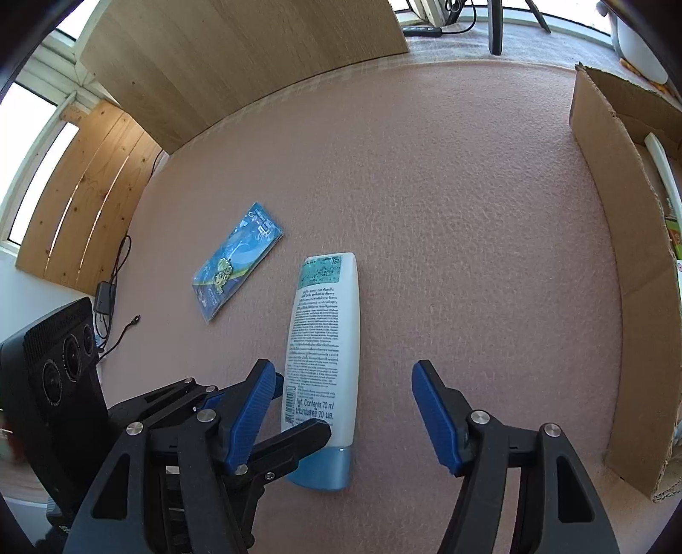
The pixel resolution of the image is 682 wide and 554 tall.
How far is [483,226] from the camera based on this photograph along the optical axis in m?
0.141

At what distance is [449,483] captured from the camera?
0.366 ft

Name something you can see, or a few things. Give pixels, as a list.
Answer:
- cardboard box (622,264)

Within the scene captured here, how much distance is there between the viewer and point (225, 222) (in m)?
0.251

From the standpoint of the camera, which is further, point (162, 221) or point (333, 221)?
point (162, 221)

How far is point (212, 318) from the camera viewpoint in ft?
0.726

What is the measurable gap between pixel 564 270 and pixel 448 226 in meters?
0.080

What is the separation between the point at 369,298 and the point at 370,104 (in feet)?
0.654

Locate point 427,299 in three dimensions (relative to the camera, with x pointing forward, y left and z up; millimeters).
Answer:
(146, -49, -2)

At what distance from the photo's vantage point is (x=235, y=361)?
0.197 metres

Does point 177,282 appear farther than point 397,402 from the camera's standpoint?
Yes

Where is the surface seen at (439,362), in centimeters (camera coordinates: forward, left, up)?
(13.5, -5.3, -3.7)

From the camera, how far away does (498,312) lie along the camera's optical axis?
0.416 ft

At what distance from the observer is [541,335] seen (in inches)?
4.42

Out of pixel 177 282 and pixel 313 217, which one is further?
pixel 177 282

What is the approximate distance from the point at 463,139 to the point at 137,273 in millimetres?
484

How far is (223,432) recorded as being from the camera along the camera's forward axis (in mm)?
67

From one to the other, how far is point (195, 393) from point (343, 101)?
30.3 centimetres
